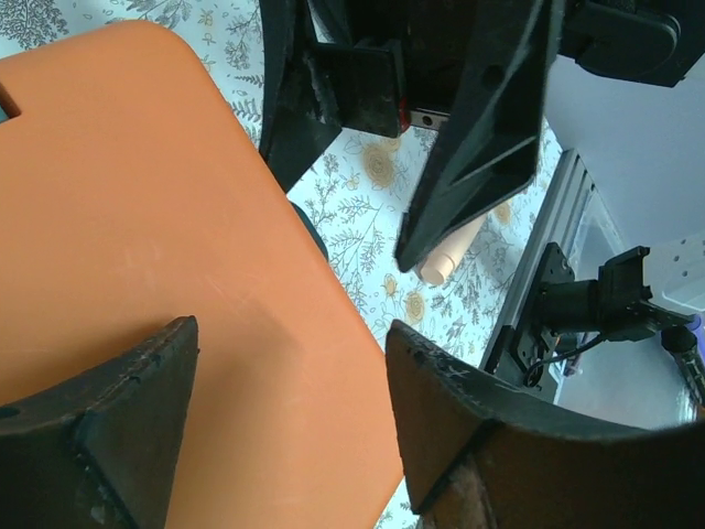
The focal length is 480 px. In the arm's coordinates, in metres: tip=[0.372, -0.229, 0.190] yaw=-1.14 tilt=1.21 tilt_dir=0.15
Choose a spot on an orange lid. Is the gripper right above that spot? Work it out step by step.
Orange lid: at (100, 243)
Spot straight below the gripper: (251, 335)
Offset right in the picture ≈ -0.053 m
Offset up in the picture ≈ 0.023 m
Picture right, in the arm's axes = (cos(yaw), sin(yaw)) = (cos(-1.14), sin(-1.14)) = (0.418, -0.909)
Picture up, in the arm's axes = (-sin(yaw), cos(yaw)) = (0.909, 0.418)
Move = offset right · picture right + offset up · picture up = -0.053 · (0.418, -0.909) + 0.023 · (0.909, 0.418) = (-0.001, 0.058) m
Goal = tip + move = (0.372, -0.229) + (-0.001, 0.058) = (0.371, -0.171) m
Length of the move = √((-0.001)² + 0.058²) = 0.058 m
Lined up (within 0.02 m)? 0.058 ≥ 0.02, so no
